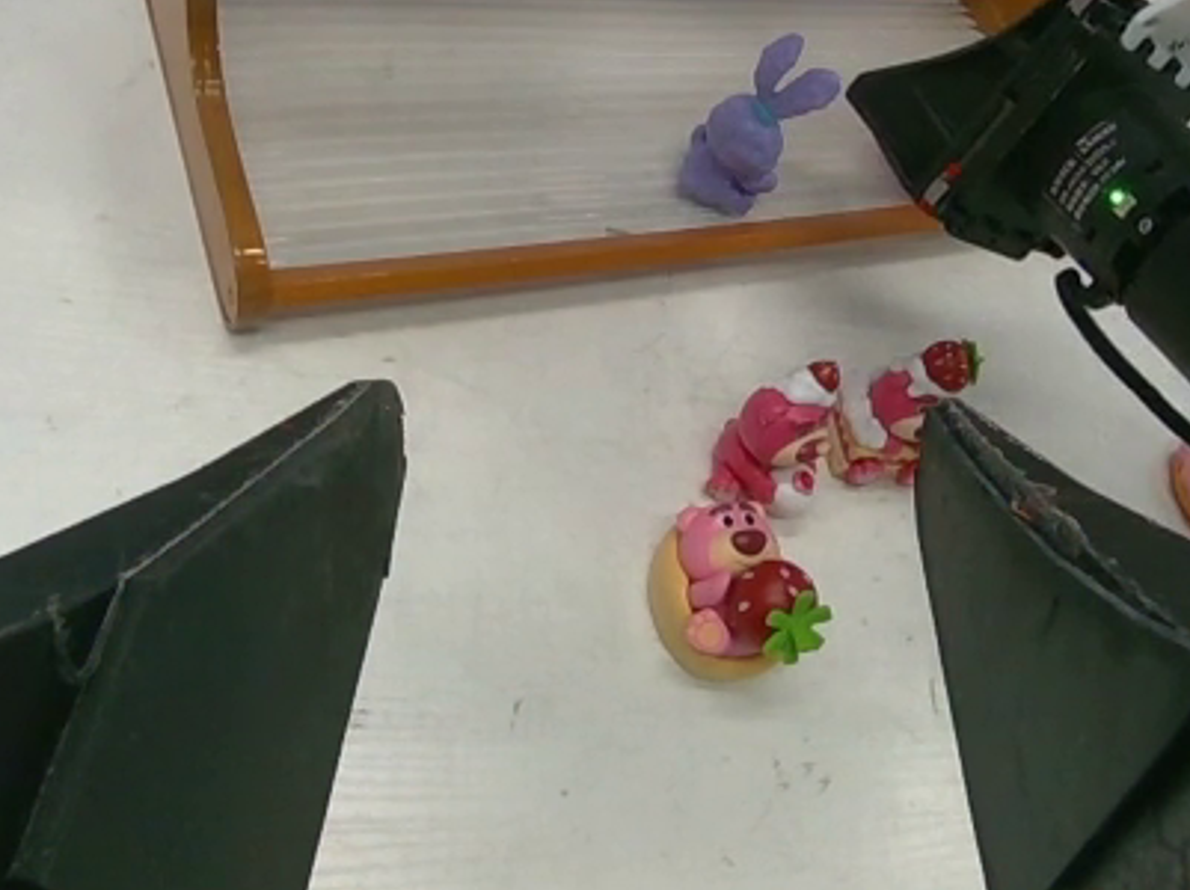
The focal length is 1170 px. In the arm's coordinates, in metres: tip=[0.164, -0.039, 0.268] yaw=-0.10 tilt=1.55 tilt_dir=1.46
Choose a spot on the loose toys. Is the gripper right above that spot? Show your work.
Loose toys: pixel (749, 582)
Going straight down, the gripper lands at: (323, 836)
Error right in the picture ~ 0.116 m
Error up in the picture ~ 0.083 m
Picture right, in the arm's axes = (cos(yaw), sin(yaw)) = (cos(-0.10), sin(-0.10)) = (0.995, -0.100)
Picture up, in the arm's axes = (-sin(yaw), cos(yaw)) = (0.100, 0.995)
Move = error right * picture right + error up * picture up = 0.116 * (0.995, -0.100) + 0.083 * (0.100, 0.995) = (0.124, 0.071) m
New position = tip + move = (0.164, -0.039) + (0.124, 0.071) = (0.288, 0.032) m
Length of the move = sqrt(0.124**2 + 0.071**2) = 0.143 m
Lined up (within 0.02 m)? 0.143 >= 0.02, so no
